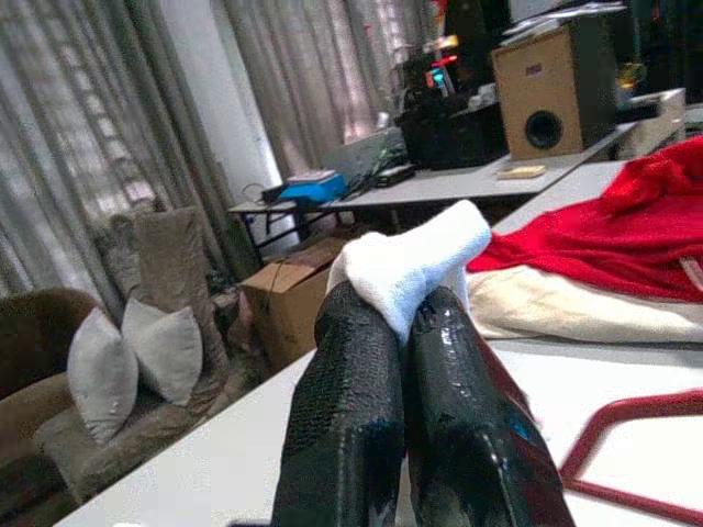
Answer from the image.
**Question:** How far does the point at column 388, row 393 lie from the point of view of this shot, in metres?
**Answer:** ~0.061 meters

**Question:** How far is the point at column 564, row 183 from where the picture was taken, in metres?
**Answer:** ~0.980 meters

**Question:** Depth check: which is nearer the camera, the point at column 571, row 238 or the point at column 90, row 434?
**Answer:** The point at column 571, row 238

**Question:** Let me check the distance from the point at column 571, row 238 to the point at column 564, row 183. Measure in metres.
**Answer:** ~0.470 meters

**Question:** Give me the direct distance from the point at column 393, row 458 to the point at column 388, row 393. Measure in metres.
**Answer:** ~0.008 meters

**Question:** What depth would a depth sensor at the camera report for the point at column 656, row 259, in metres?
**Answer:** ~0.449 meters

